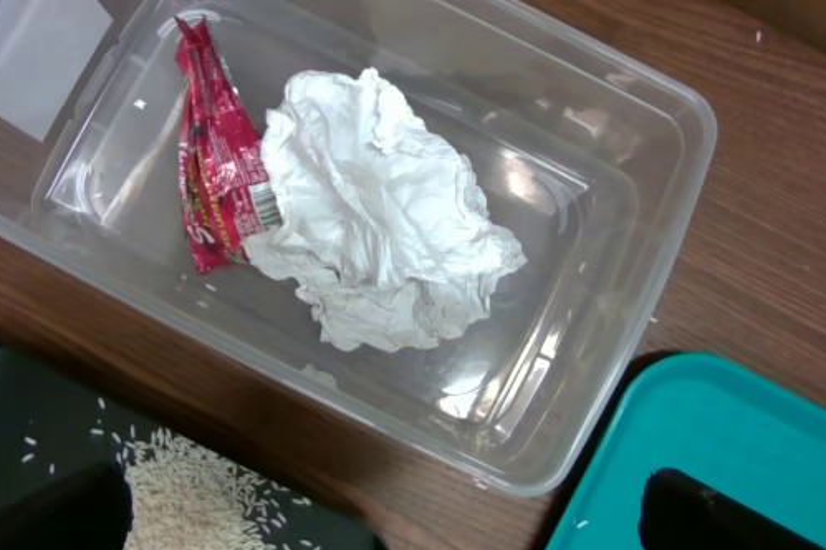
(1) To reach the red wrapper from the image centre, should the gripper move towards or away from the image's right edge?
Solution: away from
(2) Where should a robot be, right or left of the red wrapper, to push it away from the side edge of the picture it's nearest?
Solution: left
